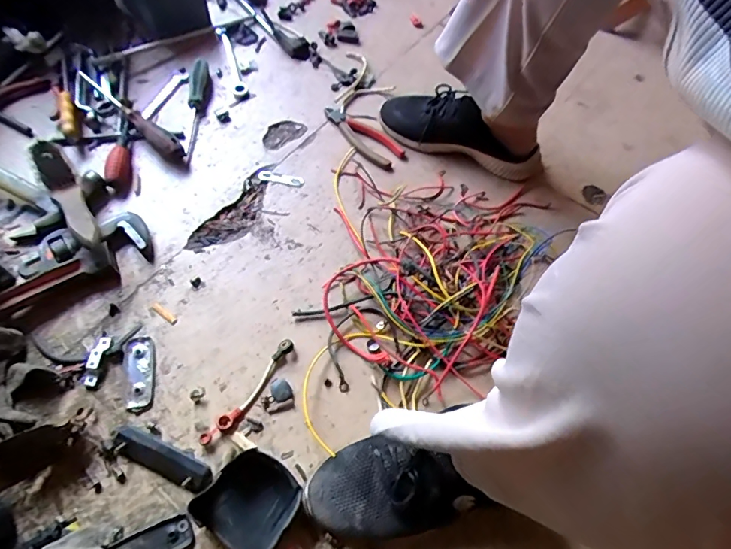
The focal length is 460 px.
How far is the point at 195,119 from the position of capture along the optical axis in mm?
719

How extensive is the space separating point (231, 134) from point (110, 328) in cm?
33.2

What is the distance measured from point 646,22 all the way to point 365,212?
744mm

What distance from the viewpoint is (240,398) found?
528 millimetres

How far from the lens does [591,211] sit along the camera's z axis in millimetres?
682

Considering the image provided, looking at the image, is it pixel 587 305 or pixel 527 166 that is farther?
pixel 527 166

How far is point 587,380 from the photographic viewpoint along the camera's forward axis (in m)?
0.14

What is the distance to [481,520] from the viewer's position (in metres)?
0.48

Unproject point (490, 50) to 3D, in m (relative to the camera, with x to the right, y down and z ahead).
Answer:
(0.155, -0.279, 0.576)

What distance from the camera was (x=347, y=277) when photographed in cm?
59.6

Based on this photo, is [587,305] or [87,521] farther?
[87,521]

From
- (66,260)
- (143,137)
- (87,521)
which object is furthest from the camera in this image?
(143,137)

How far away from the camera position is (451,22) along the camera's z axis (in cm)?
58.2

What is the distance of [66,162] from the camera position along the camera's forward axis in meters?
0.61

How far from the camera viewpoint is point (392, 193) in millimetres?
669

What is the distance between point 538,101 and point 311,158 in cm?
32.7

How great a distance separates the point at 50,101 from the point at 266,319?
483 millimetres

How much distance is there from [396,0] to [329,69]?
259mm

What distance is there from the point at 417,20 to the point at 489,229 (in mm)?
494

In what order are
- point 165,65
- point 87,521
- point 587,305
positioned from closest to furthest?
1. point 587,305
2. point 87,521
3. point 165,65

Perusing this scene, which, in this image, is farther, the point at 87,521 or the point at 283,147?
the point at 283,147

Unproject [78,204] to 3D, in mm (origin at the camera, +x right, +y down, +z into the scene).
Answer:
(-350, -86, 565)

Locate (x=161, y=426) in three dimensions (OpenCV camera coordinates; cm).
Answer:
(-22.3, 16.6, 50.5)
